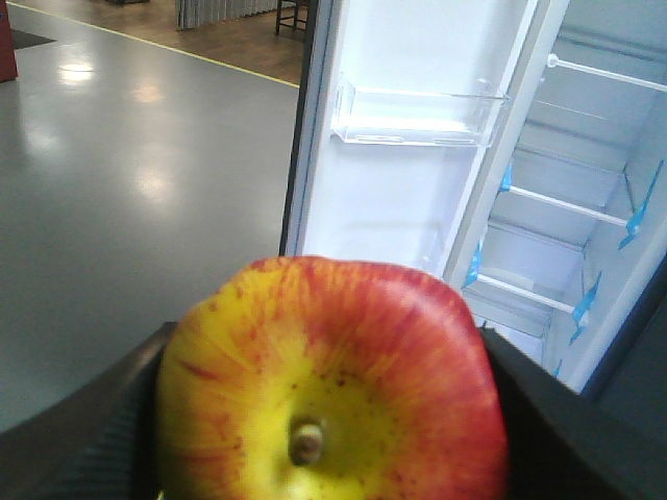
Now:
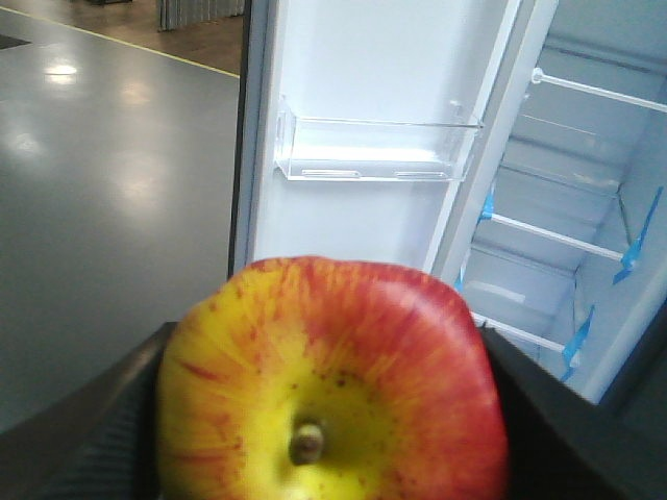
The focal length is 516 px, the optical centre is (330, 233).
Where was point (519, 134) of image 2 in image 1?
[534, 119]
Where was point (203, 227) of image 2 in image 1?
[229, 214]
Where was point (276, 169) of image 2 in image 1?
[333, 135]
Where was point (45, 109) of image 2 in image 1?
[74, 104]
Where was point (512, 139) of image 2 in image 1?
[527, 122]
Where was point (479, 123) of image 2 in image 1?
[505, 96]
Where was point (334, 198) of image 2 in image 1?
[377, 163]
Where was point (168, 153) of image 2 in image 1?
[192, 145]
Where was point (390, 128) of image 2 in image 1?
[428, 102]
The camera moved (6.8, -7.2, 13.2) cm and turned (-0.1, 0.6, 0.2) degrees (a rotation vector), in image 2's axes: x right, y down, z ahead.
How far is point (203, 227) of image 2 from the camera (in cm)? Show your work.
Same point in image 1: (229, 214)
Lens distortion: small
Without the rotation = (229, 214) rotated by (0.1, -0.6, -0.2) degrees = (223, 213)
Disparity in x = 223 - 203 = 20 px
Pixels from centre = 223 - 330 = -107 px
Depth = (focal length × move right - pixels from centre × move ahead) / disparity = (516 × 6.8 - (-107) × 13.2) / 20 = (3508.8 - (-1412.4)) / 20 = 4921.2 / 20 = 246.1 cm
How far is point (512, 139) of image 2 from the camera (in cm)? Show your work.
Same point in image 1: (527, 122)
Lens distortion: small
Without the rotation = (527, 122) rotated by (0.1, -0.6, -0.2) degrees = (521, 121)
Disparity in y = 121 - 139 = -18 px
Pixels from centre = 121 - 233 = -112 px
Depth = (focal length × move down - pixels from centre × move ahead) / disparity = (516 × (-7.2) - (-112) × 13.2) / (-18) = (-3715.2 - (-1478.4)) / (-18) = -2236.8 / (-18) = 124.3 cm
